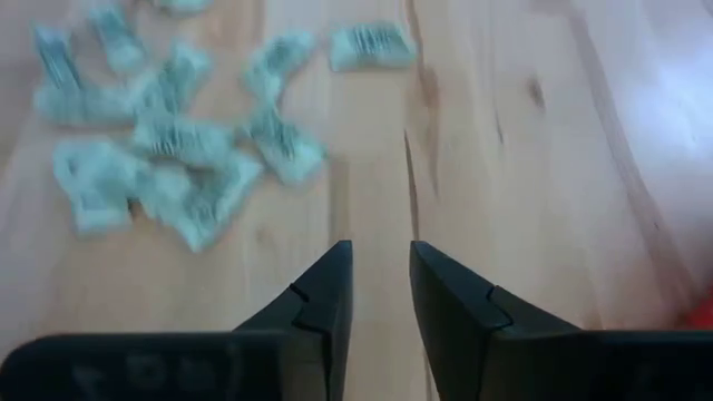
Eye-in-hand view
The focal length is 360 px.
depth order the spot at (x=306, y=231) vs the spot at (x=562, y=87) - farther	The spot at (x=562, y=87)
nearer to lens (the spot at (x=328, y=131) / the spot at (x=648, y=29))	The spot at (x=328, y=131)
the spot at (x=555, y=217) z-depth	8 inches
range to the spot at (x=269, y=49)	9 inches
